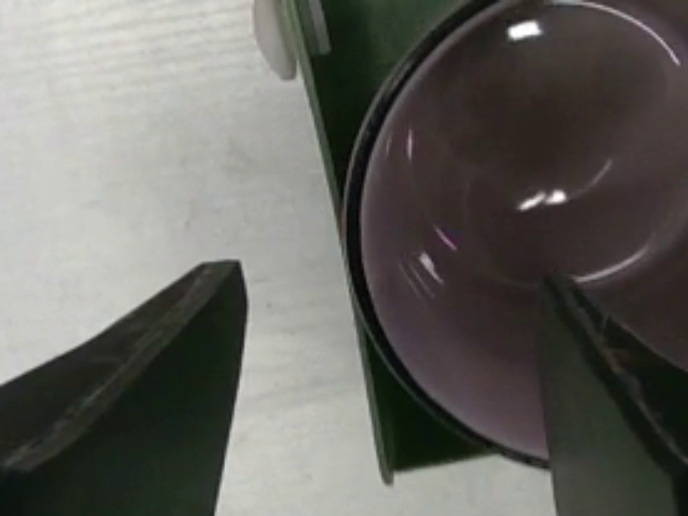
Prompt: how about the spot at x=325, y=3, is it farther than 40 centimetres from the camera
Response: No

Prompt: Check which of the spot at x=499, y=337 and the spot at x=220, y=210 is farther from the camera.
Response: The spot at x=220, y=210 lies farther out.

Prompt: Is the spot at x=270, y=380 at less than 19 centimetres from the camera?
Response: No

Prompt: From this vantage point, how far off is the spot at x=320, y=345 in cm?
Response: 26.0 centimetres from the camera.

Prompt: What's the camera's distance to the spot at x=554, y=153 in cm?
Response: It's about 19.2 centimetres away.

